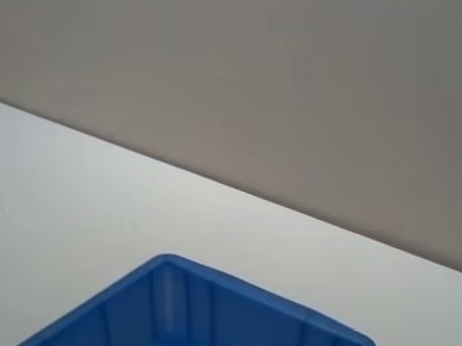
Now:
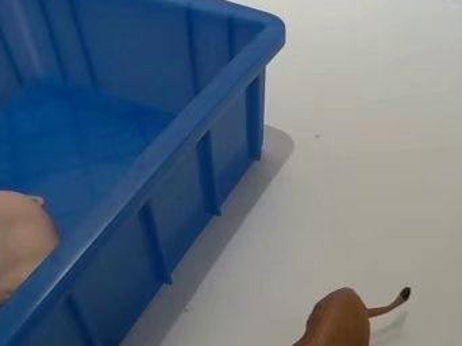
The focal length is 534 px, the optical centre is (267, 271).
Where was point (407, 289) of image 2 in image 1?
out of view
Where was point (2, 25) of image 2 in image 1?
[155, 301]
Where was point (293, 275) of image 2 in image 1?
out of view
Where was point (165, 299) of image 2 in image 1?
out of view
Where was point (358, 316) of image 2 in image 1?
out of view
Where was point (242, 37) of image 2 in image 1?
out of view
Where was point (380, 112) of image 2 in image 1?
out of view
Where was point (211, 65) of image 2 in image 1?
out of view
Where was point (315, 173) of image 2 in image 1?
out of view
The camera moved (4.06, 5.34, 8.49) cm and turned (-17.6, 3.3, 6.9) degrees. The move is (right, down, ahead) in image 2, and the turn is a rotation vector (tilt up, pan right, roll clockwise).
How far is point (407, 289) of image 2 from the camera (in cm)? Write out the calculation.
Match in image 1: out of view, so can't triangulate
Estimated depth: about 23.6 cm
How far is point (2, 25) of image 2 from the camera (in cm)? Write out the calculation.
Match in image 1: (155, 301)
Lens distortion: small
Without the rotation = (155, 301) rotated by (17.6, -3.3, -6.9) degrees = (113, 150)
Shift in y = 150 - 25 = 125 px
Pixels from centre = 150 - 271 = -121 px
Depth = (focal length * move down - pixels from centre * move ahead) / shift = (534 * 5.34 - (-121) * 8.49) / 125 = (2851.56 - (-1027.29)) / 125 = 3878.85 / 125 = 31.0 cm
